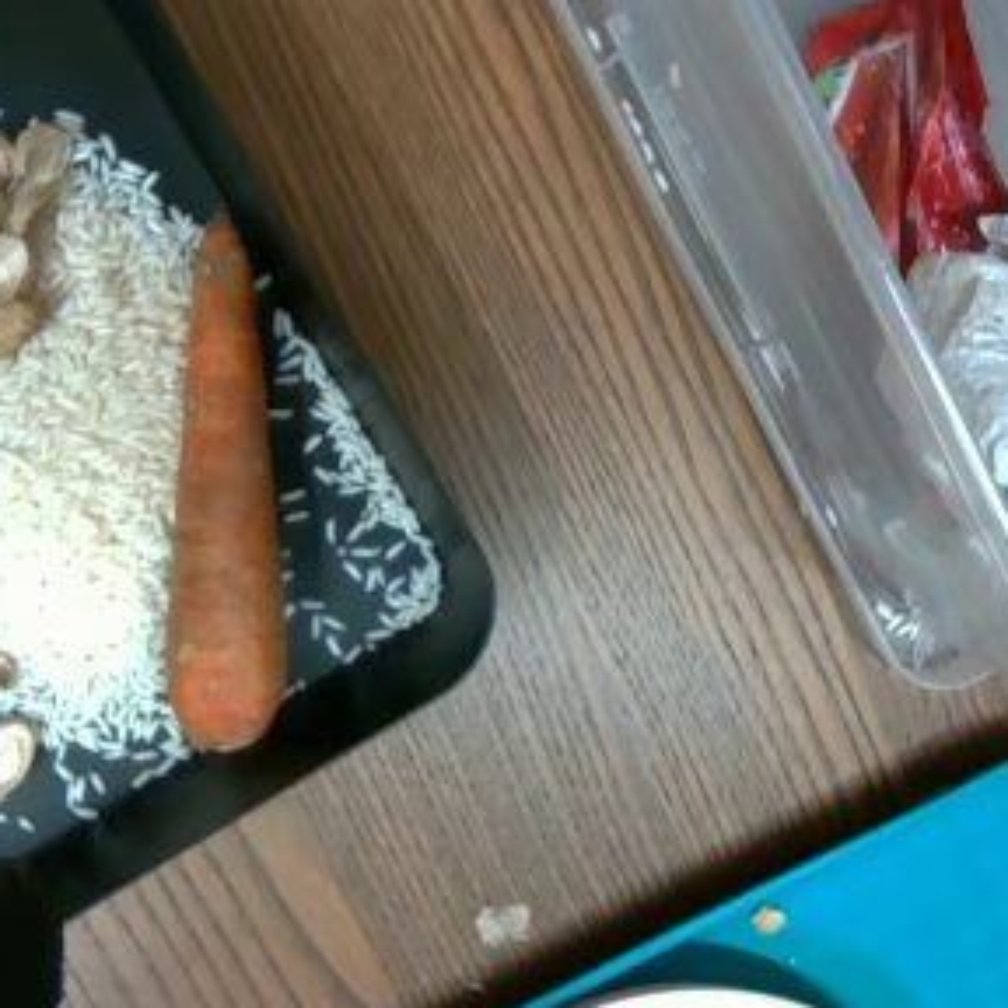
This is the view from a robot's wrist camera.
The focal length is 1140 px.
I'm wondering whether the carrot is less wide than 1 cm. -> no
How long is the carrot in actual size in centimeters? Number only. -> 12.4
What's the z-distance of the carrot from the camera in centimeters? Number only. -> 26.3
